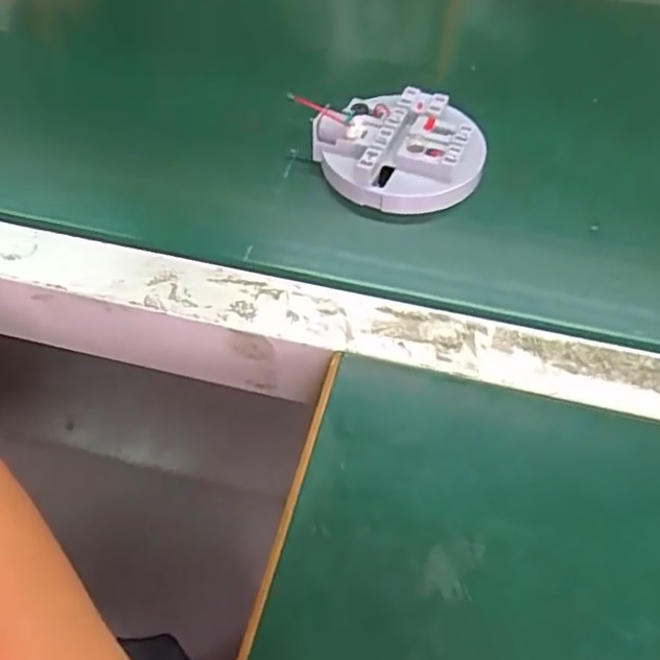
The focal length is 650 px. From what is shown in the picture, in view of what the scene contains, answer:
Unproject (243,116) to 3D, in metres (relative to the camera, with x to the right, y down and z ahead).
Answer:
(-0.126, -0.312, 0.956)

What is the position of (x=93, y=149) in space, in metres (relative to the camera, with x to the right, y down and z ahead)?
(-0.393, -0.300, 1.089)

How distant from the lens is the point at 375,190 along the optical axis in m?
0.394

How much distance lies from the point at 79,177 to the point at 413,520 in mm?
1004

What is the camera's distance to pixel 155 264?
36.5 centimetres

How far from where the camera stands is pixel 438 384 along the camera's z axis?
12.29 inches

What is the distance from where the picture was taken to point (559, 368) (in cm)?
32.5

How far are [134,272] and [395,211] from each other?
15.8cm

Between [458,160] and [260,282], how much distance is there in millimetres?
148

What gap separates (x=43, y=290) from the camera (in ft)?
1.180

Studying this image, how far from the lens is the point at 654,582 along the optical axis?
260mm

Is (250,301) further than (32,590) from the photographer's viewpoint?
Yes

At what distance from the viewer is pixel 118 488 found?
105.6 cm

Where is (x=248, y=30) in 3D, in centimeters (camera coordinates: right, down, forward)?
(-9.4, -34.3, 75.0)

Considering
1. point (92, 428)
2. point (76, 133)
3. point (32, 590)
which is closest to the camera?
point (32, 590)

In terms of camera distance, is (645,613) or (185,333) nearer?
(645,613)

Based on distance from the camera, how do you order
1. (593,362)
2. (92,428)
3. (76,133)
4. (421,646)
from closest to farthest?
1. (421,646)
2. (593,362)
3. (76,133)
4. (92,428)

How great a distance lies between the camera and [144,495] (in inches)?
41.30

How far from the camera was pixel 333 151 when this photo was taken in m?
0.418

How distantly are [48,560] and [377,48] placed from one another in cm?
69.8

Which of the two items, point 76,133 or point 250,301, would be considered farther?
point 76,133

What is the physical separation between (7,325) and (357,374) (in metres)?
0.227

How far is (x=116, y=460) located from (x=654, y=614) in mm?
998
